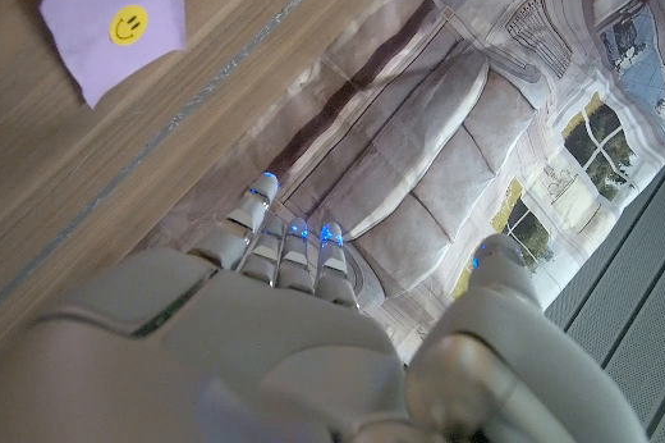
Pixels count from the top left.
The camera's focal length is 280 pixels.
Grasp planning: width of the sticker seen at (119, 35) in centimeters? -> around 1.9 centimetres
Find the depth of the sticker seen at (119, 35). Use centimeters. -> around 16.1 centimetres
